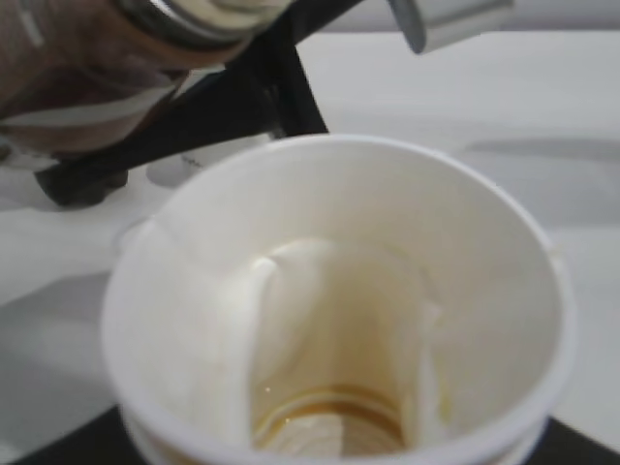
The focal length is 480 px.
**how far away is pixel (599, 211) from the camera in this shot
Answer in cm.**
29.4

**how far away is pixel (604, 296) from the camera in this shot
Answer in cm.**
23.7

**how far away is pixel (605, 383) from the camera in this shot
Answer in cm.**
19.8

